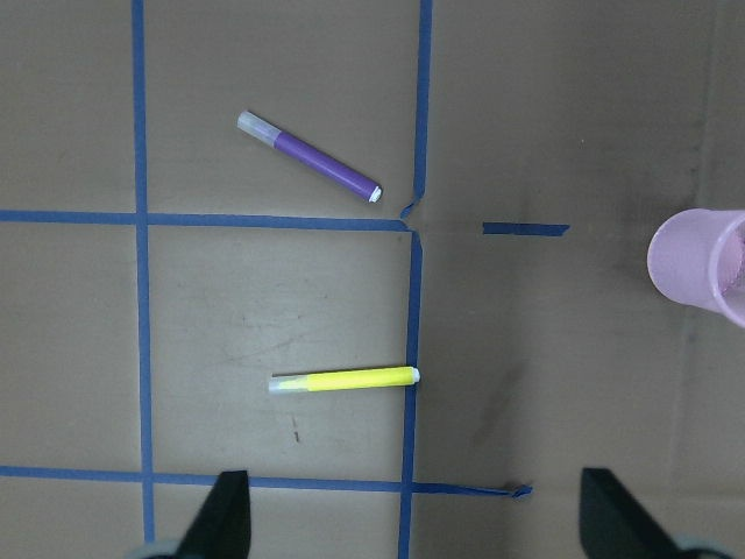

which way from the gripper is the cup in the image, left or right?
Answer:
right
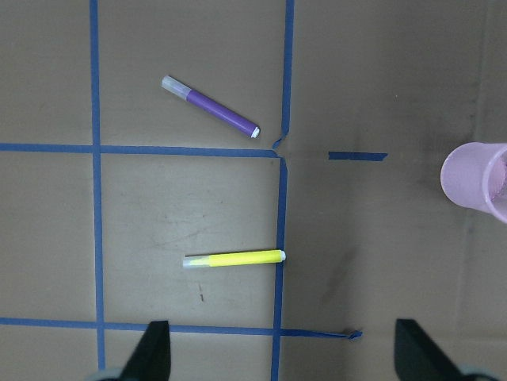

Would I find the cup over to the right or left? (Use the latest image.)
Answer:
right
